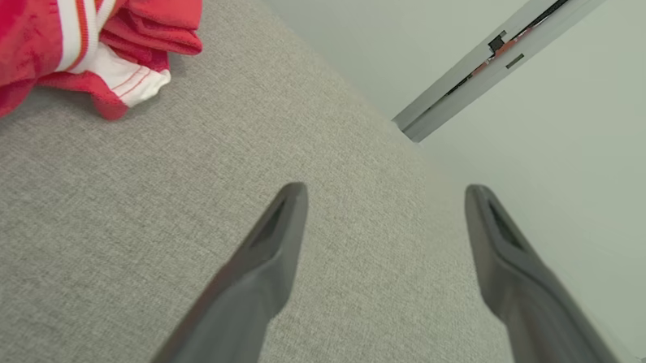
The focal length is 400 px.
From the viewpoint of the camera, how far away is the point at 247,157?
26.3cm

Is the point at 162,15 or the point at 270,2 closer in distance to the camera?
the point at 162,15

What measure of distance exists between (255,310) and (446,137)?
0.755 m

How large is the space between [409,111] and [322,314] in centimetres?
59.9

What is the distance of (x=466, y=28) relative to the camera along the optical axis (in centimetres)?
64.4

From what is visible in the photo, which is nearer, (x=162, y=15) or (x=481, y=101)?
(x=162, y=15)

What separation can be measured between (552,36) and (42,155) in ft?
2.319

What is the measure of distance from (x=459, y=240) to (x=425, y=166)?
3.81 inches

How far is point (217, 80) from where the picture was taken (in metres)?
0.287

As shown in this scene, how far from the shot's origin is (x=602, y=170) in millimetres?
728

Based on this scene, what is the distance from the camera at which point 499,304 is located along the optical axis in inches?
3.07

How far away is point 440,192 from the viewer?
423 millimetres

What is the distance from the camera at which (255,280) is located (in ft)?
0.249

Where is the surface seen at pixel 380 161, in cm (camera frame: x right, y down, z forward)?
(5.5, -2.0, 37.2)

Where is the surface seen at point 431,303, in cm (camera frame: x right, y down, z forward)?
(8.3, 9.3, 29.5)

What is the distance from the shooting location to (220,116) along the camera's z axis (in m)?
0.268

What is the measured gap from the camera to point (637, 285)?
2.861 ft

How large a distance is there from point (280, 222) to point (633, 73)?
2.567 ft

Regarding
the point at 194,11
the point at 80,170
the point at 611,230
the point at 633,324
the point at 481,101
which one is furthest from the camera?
the point at 633,324

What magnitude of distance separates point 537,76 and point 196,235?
0.670 m

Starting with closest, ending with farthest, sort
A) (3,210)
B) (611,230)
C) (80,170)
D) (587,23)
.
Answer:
(3,210) → (80,170) → (587,23) → (611,230)

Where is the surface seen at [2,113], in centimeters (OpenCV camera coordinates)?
(-13.0, -2.8, 17.2)
